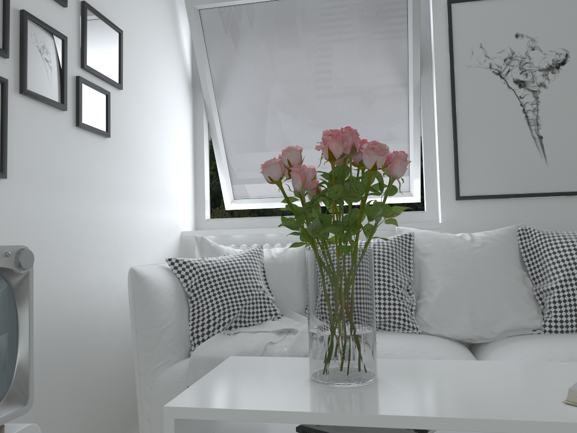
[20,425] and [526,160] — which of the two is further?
[526,160]

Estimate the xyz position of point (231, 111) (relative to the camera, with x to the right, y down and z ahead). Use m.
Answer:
(-0.35, -0.65, 3.12)

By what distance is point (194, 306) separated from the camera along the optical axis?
2037mm

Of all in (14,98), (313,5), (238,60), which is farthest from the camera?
(238,60)

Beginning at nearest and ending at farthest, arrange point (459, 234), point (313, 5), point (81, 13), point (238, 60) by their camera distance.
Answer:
1. point (81, 13)
2. point (459, 234)
3. point (313, 5)
4. point (238, 60)

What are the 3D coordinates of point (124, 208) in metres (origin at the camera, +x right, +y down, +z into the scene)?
(-0.73, -0.04, 2.22)

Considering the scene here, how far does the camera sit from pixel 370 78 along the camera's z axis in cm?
290

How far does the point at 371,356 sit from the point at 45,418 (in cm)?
118

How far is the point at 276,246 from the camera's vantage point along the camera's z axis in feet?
8.66

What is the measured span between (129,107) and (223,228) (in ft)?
3.19

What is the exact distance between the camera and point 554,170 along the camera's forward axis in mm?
2533

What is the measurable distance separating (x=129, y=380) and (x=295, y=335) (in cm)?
89

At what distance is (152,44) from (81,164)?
94 centimetres

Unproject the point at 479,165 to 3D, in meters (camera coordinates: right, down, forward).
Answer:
(1.00, -0.27, 2.60)

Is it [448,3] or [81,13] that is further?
[448,3]

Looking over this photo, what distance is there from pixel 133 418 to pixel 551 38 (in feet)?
9.03

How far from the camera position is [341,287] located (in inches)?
44.4

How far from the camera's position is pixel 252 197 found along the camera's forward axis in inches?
133

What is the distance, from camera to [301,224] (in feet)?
3.72

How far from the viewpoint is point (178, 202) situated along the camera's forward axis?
110 inches

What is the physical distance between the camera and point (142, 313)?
1.82 metres

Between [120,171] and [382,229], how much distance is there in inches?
52.4

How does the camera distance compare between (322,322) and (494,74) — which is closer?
(322,322)
